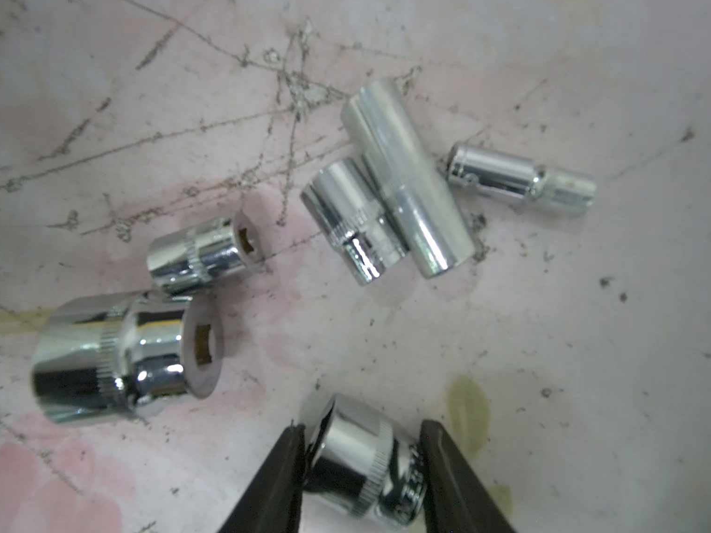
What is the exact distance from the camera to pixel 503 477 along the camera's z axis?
97 millimetres

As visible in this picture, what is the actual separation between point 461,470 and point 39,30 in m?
0.17

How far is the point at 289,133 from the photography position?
9.5 cm

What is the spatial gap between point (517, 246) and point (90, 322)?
0.375 ft

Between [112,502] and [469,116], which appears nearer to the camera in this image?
[469,116]

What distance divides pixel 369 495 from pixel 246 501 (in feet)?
0.11

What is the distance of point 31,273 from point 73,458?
6.1cm

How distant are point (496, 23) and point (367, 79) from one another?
3.9cm

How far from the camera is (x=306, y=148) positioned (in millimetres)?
95

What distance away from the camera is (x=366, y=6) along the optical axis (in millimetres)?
90

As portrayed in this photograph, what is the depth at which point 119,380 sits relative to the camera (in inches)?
2.90

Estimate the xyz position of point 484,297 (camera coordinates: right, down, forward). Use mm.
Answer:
(39, 8, 94)

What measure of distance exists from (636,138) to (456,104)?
0.165 ft

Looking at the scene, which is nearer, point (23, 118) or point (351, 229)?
point (351, 229)

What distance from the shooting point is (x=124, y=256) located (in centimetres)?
10.3

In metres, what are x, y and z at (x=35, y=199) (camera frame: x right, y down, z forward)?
(-0.106, -0.021, 0.105)

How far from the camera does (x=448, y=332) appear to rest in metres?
0.10

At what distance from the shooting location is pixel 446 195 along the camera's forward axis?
0.08 m

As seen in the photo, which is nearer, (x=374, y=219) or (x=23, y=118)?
(x=374, y=219)

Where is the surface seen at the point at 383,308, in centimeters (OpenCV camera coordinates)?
(0.9, 1.2, 9.7)

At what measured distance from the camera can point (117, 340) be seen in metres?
0.07
